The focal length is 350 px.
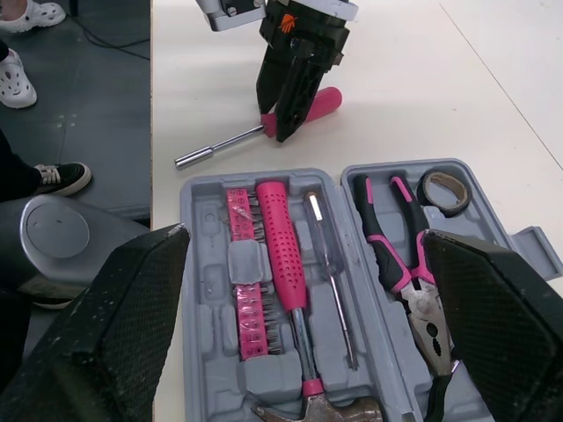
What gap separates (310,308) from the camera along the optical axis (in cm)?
23.2

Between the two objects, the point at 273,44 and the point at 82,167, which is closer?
the point at 273,44

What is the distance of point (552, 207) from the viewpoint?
319 millimetres

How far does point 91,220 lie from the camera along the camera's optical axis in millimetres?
354

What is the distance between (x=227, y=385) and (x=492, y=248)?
0.182 m

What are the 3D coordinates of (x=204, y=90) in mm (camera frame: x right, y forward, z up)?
(-81, 360, 129)

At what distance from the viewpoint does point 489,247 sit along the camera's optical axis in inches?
3.01

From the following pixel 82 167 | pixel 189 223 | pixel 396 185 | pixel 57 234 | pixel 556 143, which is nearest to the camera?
pixel 189 223

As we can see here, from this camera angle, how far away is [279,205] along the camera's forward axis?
0.267 meters

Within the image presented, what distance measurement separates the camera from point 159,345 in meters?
0.078

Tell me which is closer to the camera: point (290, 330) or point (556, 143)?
point (290, 330)

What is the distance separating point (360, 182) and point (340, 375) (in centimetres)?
14.9

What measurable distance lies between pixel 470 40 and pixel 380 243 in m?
0.373

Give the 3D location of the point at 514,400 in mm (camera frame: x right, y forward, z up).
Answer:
(44, 65, -35)

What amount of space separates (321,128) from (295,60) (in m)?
0.084

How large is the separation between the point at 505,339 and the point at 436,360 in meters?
0.179

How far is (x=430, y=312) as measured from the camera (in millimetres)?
234

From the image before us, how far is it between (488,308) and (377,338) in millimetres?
162

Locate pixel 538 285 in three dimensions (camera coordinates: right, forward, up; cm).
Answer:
(4.9, 6.4, -1.3)

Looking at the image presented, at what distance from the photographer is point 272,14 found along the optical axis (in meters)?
0.261

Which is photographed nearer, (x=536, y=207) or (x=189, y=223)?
(x=189, y=223)

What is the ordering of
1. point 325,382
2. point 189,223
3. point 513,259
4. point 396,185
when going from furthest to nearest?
point 396,185 → point 189,223 → point 325,382 → point 513,259

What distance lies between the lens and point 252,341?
214 mm
